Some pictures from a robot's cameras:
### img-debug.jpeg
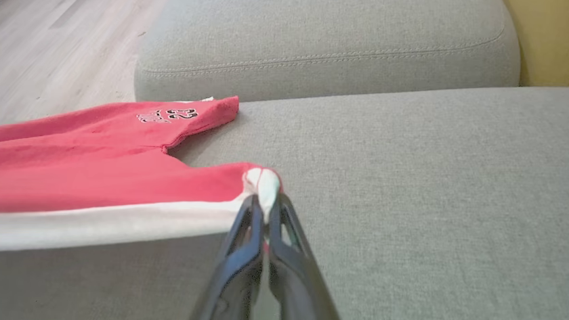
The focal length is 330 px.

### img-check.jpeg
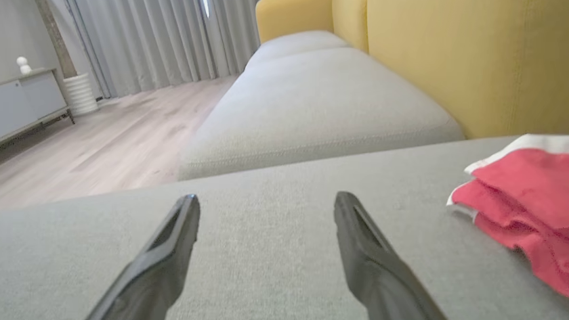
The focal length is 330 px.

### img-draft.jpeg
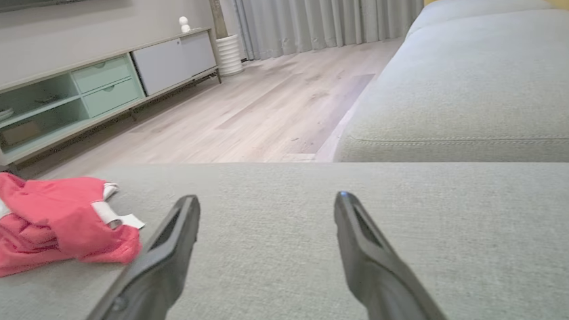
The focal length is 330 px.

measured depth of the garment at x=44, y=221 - 0.281m.
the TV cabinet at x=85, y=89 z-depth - 1.961m.
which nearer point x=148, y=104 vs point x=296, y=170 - Point x=296, y=170.
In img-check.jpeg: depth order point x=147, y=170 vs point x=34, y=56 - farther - Point x=34, y=56.
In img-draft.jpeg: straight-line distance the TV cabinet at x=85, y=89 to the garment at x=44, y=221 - 2.006m.
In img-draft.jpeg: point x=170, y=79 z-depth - 2.565m.
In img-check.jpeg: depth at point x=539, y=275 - 0.205m.
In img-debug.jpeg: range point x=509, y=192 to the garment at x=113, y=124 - 0.316m.
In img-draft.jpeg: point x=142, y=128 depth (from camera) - 2.250m.
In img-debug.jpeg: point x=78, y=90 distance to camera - 1.122m.
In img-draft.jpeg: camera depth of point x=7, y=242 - 0.302m.
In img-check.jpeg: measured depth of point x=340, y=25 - 2.187m.
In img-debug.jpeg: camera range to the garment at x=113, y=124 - 0.289m.
